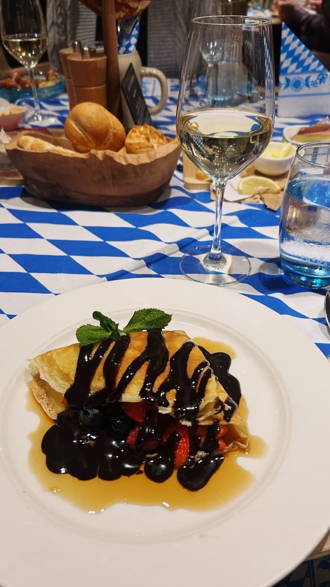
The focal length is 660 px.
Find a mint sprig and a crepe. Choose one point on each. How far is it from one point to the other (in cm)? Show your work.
Mint sprig: pixel (114, 329), depth: about 51.3 cm
Crepe: pixel (138, 380), depth: about 48.6 cm
Offset across the image: about 4.1 cm
Depth offset = 51.3 - 48.6 = 2.7 cm
Straight-line distance = sqrt(offset across the image^2 + depth offset^2) = sqrt(4.1^2 + 2.7^2) = 4.9 cm
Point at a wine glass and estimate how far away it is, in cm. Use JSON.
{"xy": [226, 121], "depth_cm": 61.8}
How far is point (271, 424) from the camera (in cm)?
48.2
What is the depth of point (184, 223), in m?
0.75
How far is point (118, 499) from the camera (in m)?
0.45
